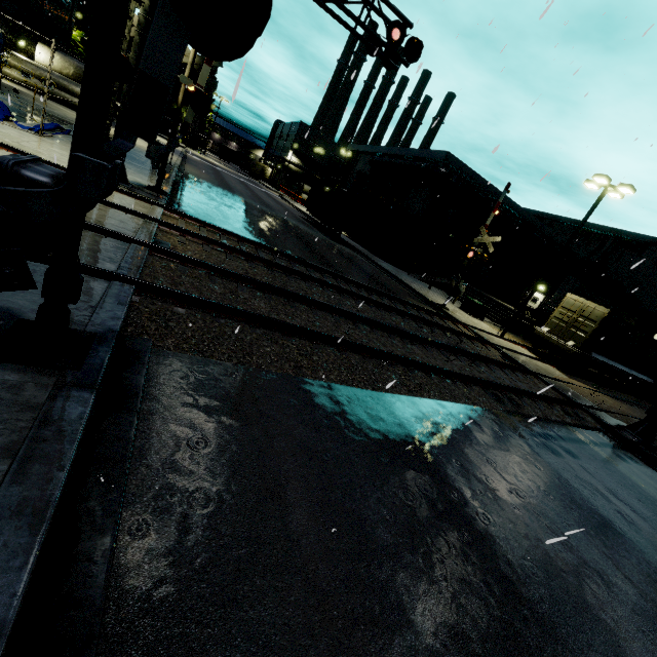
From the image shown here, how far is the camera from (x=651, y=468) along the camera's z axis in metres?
10.4

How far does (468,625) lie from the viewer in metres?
3.00

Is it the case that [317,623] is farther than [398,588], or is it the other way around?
[398,588]

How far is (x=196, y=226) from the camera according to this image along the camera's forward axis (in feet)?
36.4

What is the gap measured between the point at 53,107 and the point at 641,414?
41.6m

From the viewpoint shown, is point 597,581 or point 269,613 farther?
point 597,581

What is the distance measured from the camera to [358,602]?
9.02 feet

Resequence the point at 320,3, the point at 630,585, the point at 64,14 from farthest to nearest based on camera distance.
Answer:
the point at 64,14, the point at 320,3, the point at 630,585

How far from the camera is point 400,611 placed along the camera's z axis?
2838 millimetres

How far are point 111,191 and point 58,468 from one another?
8.03 ft

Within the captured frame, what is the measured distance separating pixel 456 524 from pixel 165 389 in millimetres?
3942

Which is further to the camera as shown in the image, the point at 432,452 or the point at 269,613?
the point at 432,452

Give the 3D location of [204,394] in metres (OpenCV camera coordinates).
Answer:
(-1.56, 0.83, 4.14)

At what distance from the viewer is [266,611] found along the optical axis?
7.86 feet

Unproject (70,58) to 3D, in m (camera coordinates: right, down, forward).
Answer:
(-23.26, -24.37, 29.59)

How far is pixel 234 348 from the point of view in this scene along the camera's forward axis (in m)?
5.27

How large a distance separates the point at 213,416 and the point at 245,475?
87 cm

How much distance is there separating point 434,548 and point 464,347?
37.6 feet

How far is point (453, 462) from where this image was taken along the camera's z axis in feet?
17.6

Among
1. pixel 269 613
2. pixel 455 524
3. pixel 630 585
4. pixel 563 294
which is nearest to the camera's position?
pixel 269 613

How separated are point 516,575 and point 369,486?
1.94 metres

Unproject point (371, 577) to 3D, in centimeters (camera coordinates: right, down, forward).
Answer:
(39, 226, 299)

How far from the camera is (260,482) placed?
11.0 ft
